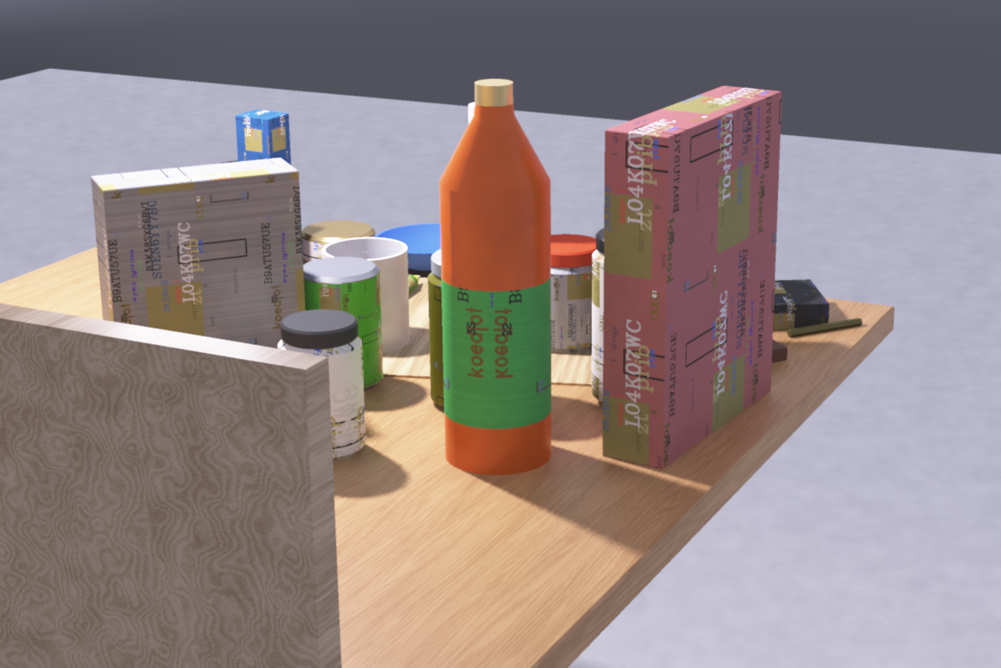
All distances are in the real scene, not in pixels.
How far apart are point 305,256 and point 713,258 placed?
683mm

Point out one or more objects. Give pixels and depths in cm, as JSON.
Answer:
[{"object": "box", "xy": [202, 249], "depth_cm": 156.3}]

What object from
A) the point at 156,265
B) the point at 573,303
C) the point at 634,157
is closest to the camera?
the point at 634,157

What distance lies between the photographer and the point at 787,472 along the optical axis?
3537 mm

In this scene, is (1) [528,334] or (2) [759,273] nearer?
(1) [528,334]

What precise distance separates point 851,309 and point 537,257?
56.0 centimetres

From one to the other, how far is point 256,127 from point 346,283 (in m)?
0.394

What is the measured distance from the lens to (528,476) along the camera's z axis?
4.823 ft

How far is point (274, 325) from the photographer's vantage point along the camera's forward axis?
160.9 cm

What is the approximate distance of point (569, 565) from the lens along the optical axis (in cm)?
131.4

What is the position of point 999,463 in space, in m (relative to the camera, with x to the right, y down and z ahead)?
(0.976, 0.253, 3.571)

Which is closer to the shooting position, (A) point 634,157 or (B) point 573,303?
(A) point 634,157

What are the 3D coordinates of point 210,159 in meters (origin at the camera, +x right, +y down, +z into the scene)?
(-0.979, -0.588, 6.173)

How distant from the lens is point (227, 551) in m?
0.912

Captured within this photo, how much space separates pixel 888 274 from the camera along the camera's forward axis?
4.800m

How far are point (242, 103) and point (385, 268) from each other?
5.503m

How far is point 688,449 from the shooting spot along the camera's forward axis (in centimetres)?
151.8

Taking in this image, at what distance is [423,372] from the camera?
1.703 meters
